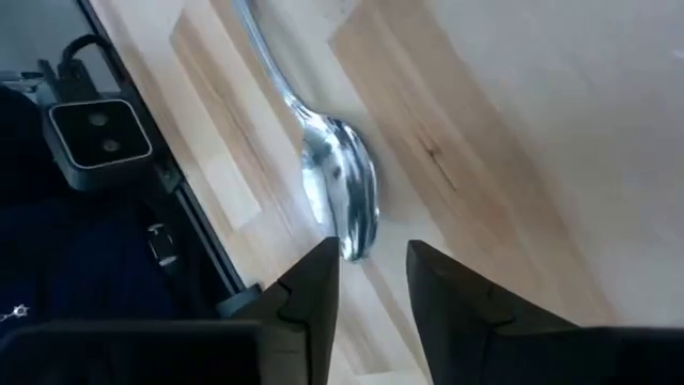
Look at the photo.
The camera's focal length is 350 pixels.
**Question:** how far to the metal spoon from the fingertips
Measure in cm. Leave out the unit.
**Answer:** 3.9

